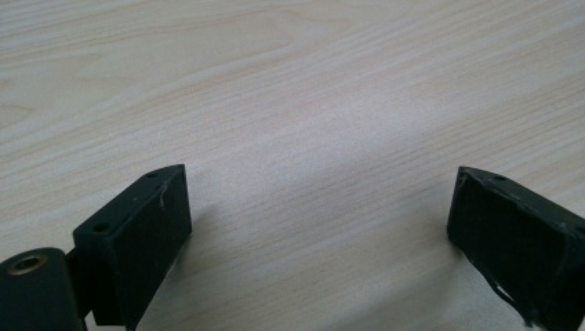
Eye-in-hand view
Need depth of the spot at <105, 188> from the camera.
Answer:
10.7 cm
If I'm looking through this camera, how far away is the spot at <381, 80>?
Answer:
12.8 cm
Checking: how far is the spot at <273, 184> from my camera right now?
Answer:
10.7 cm
